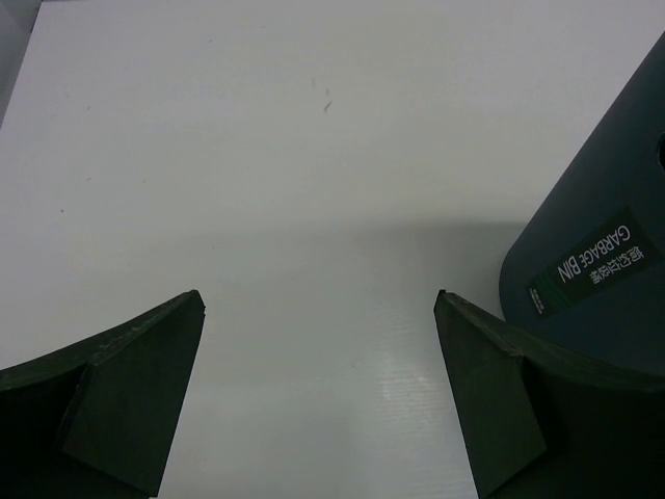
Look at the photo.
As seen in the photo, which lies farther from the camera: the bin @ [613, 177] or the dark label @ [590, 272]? The dark label.
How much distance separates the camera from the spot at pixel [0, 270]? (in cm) Around 36.0 cm.
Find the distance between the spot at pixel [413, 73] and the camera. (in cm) Around 45.3 cm.
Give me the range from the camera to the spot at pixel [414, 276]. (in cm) Around 34.9 cm.
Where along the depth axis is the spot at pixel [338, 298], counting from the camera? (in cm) Around 34.2 cm.
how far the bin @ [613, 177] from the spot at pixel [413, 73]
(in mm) Around 322 mm.
